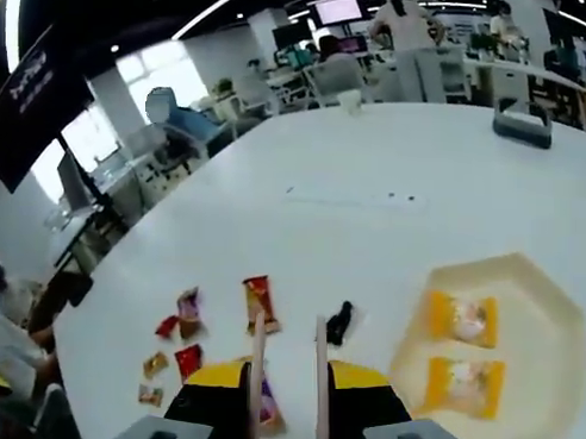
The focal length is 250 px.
Tell me the distance between the surface at 248,98 and the surface at 262,252. In cm, please.
338.6cm
Could you work out the distance between the surface at 249,264 and the surface at 393,220 in cm?
21.8cm
What's the range from the camera to the surface at 248,98 in cm?
320.8cm
Depth of the surface at 407,321 from the viewer in cm?
21.8cm
What depth would a depth sensor at the camera report for the surface at 262,252 in cm?
37.4cm
what is distance of the surface at 249,264 to the camera
In cm, please.
36.2cm
How far into the scene is the surface at 299,306, counting from the camera in cm?
27.7cm
Which of the surface at 199,133 and the surface at 393,220 is at the front, depth-wise?
The surface at 393,220
